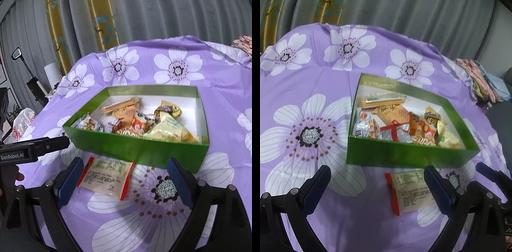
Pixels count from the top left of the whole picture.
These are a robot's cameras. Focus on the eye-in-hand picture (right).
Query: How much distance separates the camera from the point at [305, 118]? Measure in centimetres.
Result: About 20 cm
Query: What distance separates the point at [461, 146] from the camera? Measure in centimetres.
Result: About 26 cm
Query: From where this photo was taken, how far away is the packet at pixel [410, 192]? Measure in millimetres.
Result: About 157 mm
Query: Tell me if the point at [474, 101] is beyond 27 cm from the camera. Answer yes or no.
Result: Yes
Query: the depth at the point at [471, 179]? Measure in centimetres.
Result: About 23 cm
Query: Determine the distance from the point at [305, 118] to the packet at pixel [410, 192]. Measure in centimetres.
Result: About 23 cm
